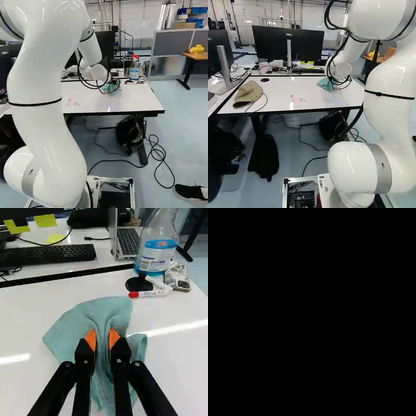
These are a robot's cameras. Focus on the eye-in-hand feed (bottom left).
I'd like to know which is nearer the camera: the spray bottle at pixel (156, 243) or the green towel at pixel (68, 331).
The green towel.
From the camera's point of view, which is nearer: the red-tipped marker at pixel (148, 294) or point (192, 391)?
Point (192, 391).
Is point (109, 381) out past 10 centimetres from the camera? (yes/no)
Yes.
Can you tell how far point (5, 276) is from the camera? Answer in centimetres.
41.2 centimetres.
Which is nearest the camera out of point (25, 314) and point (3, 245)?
Point (25, 314).
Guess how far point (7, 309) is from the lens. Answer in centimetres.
32.9 centimetres.
